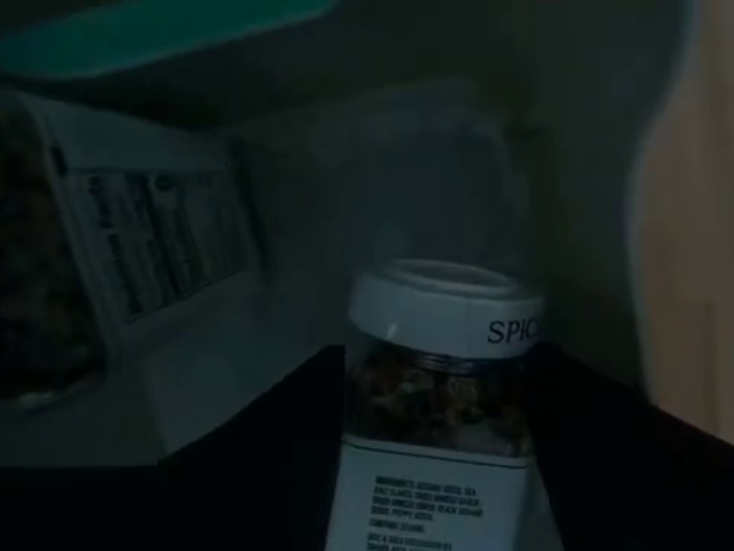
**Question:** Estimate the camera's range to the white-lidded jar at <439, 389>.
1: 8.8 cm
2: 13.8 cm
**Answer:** 1: 8.8 cm

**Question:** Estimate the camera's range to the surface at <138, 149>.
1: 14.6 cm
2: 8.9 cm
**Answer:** 2: 8.9 cm

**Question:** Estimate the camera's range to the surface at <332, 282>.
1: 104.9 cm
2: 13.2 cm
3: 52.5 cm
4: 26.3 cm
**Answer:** 2: 13.2 cm

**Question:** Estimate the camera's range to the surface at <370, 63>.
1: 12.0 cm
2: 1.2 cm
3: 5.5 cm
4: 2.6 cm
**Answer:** 1: 12.0 cm

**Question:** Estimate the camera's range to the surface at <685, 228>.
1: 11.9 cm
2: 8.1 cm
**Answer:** 1: 11.9 cm

